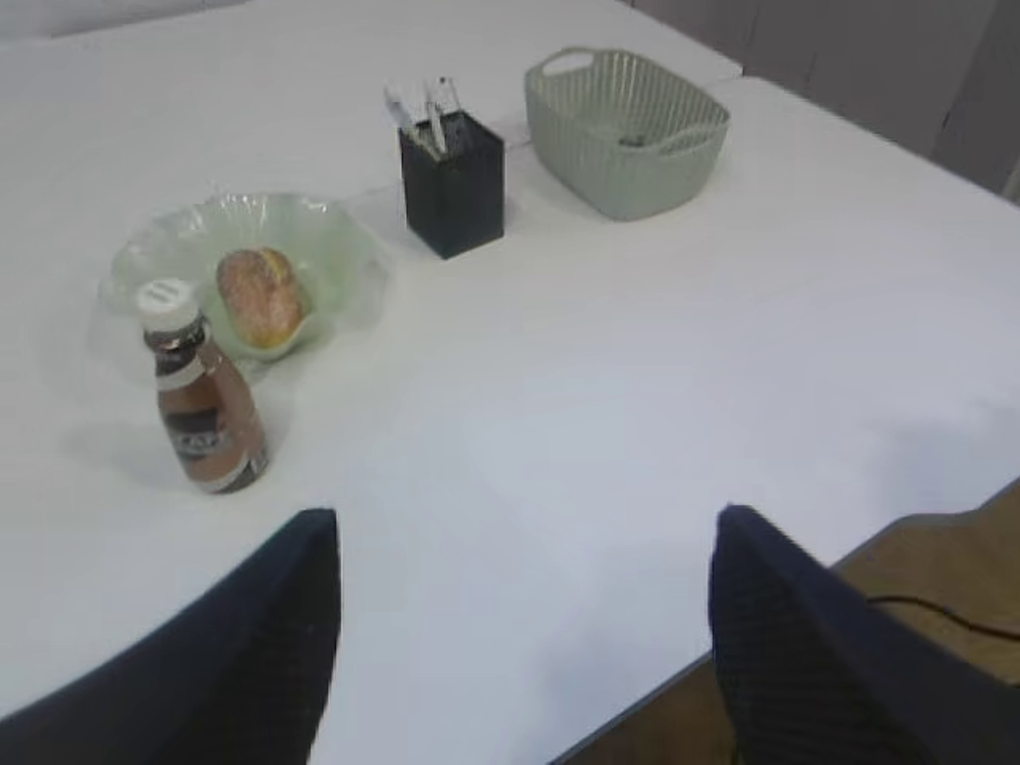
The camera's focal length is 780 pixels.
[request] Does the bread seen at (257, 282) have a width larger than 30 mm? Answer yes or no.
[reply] yes
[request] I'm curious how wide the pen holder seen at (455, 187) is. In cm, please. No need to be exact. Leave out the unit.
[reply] 9
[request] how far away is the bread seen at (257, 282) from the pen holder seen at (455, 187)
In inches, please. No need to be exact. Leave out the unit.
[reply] 8
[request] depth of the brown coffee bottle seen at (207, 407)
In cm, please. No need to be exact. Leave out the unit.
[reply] 50
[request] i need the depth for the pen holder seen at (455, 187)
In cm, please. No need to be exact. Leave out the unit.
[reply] 71
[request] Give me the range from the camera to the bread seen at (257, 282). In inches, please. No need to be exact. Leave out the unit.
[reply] 25
